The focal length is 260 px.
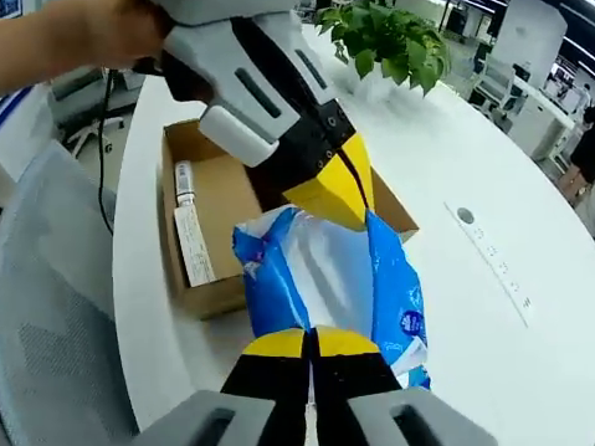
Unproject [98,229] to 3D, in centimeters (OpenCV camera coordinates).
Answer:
(-33.2, 1.4, 34.4)

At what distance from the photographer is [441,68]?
22.28 inches

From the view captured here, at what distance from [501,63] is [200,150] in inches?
132.71

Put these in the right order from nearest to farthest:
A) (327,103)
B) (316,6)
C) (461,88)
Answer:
(327,103) < (461,88) < (316,6)

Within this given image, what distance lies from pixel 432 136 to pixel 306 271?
24.82 inches

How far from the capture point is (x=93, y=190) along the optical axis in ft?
1.13

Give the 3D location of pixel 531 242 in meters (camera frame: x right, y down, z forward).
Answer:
(0.510, 0.051, 0.403)

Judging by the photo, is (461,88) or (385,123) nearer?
(385,123)

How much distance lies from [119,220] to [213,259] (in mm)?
186

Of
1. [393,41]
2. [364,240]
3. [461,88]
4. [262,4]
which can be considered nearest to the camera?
[262,4]

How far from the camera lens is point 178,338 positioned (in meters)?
0.27

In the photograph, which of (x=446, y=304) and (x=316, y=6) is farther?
(x=316, y=6)

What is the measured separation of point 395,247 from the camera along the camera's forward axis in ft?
0.47

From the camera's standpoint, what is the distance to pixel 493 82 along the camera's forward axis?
6.863 ft

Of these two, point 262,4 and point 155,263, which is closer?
point 262,4

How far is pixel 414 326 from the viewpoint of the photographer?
0.12 m

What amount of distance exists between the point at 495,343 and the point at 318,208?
373mm

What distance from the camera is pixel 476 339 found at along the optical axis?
28.3 centimetres

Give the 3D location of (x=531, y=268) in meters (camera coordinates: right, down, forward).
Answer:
(0.462, 0.099, 0.360)

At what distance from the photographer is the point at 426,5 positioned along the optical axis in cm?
372.0

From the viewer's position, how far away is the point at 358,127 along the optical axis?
0.57 meters

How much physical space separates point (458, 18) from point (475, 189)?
6175mm

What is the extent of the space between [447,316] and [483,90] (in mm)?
3294
